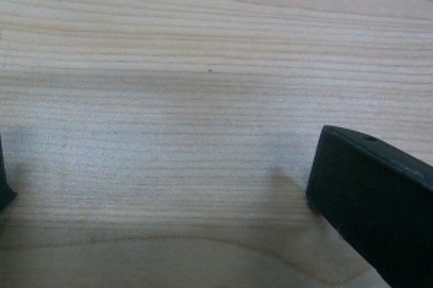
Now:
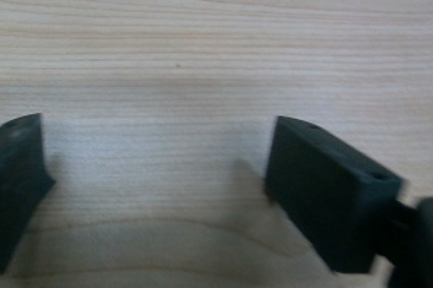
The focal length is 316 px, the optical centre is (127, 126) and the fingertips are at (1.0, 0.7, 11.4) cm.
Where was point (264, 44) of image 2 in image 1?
[302, 50]
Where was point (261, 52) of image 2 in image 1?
[299, 59]
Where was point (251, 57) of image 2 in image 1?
[289, 63]
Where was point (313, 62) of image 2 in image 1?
[356, 72]
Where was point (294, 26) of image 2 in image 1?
[335, 32]
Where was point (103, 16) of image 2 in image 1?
[130, 15]
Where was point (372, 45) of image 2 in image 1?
[421, 55]
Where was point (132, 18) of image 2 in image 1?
[161, 17]
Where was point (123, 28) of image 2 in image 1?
[152, 28]
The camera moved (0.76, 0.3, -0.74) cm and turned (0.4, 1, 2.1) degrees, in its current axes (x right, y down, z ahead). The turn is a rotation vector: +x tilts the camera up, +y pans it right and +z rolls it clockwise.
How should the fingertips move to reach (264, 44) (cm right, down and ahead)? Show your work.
Same point in image 1: (302, 50)
Lens distortion: small
With the camera's turn undone = (302, 50) rotated by (-0.4, -1, -2.1) degrees = (292, 47)
Disparity in x = 292 - 264 = 28 px
Pixels from centre = 292 - 127 = 165 px
Depth = (focal length * move right - pixels from centre * move ahead) / disparity = (316 * 0.76 - 165 * (-0.74)) / 28 = (240.16 - (-122.1)) / 28 = 362.26 / 28 = 12.9 cm
Right of the camera = (x - centre x) * depth / focal length = (264 - 127) * 12.9 / 316 = 5.6 cm
Down from the camera = (y - centre y) * depth / focal length = (44 - 126) * 12.9 / 316 = -3.3 cm
From the fingertips = (right, down, depth) - fingertips = (5.6, -3.3, 12.9) - (1.0, 0.7, 11.4) = (4.6, -4.0, 1.5) cm
Between the fingers? no
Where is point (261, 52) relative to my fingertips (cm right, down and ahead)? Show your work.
Same point in image 1: (299, 59)
Lens distortion: small
With the camera's turn undone = (299, 59) rotated by (-0.4, -1, -2.1) degrees = (289, 56)
Disparity in x = 289 - 261 = 28 px
Pixels from centre = 289 - 127 = 162 px
Depth = (focal length * move right - pixels from centre * move ahead) / disparity = (316 * 0.76 - 162 * (-0.74)) / 28 = (240.16 - (-119.88)) / 28 = 360.04 / 28 = 12.9 cm
Right of the camera = (x - centre x) * depth / focal length = (261 - 127) * 12.9 / 316 = 5.5 cm
Down from the camera = (y - centre y) * depth / focal length = (52 - 126) * 12.9 / 316 = -3.0 cm
From the fingertips = (right, down, depth) - fingertips = (5.5, -3.0, 12.9) - (1.0, 0.7, 11.4) = (4.5, -3.7, 1.5) cm
Between the fingers? no
